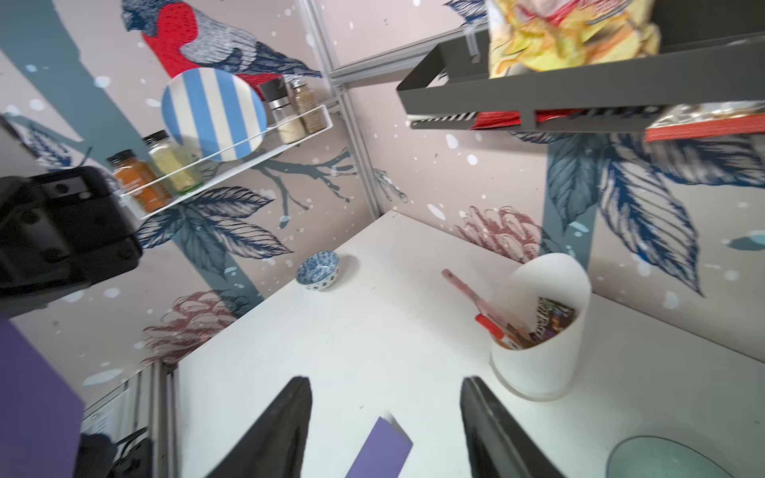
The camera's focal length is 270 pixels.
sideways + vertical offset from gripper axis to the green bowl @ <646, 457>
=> right 10.8 inches, then down 9.1 inches
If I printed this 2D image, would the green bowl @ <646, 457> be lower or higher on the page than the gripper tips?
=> lower
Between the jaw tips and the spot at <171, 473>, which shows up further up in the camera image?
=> the jaw tips
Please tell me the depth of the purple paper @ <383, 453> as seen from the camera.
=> 15.3 inches
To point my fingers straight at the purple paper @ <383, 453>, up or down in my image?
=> down
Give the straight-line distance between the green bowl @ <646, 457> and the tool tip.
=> 14.7 inches
